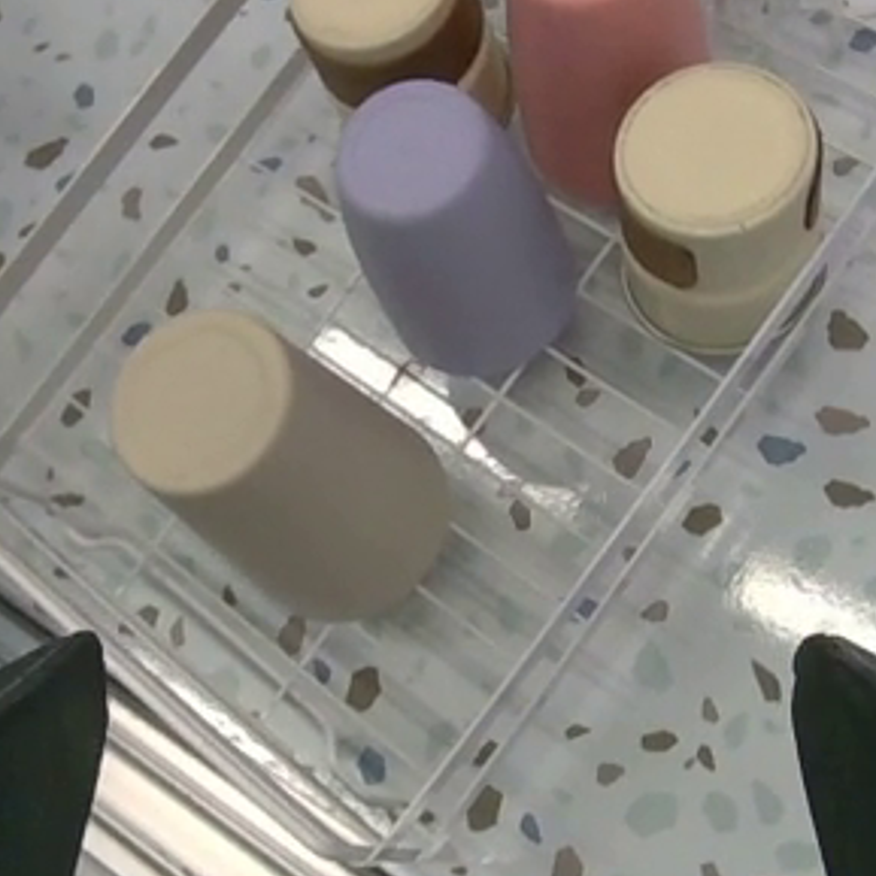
Input: How wide must the gripper open to fit around the beige cup at x=289, y=471?
Output: Roughly 6.5 cm
Input: Length of the straight line joining the dish rack at x=362, y=732 and the beige cup at x=289, y=471?
Output: Roughly 17.2 cm
Input: How wide does the hand have to open to take the lavender cup at x=465, y=253?
Output: Roughly 6.6 cm
Input: How far is the coral-red cup at x=604, y=10 to the lavender cup at x=465, y=253?
Output: Roughly 8.9 cm
